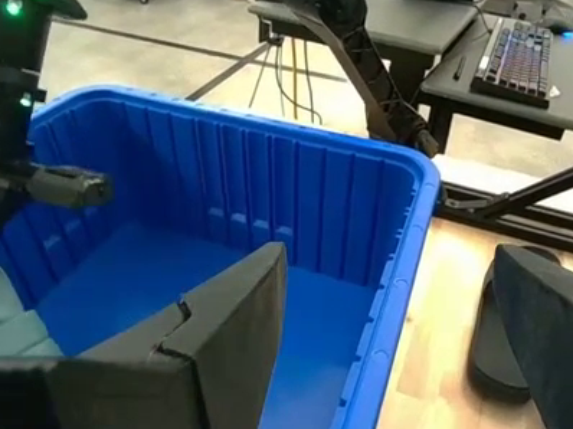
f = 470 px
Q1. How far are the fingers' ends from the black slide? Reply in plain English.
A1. 0.429 m from the fingertips.

